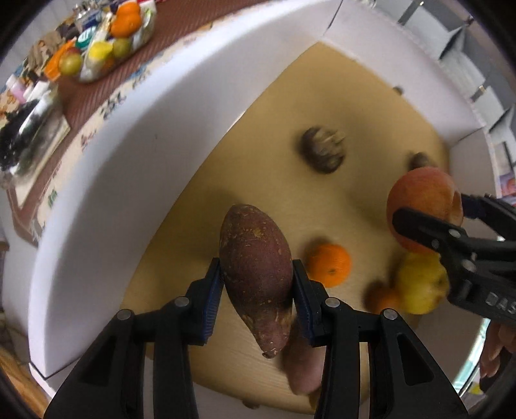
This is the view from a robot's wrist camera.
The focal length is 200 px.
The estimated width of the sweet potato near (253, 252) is 0.035 metres.
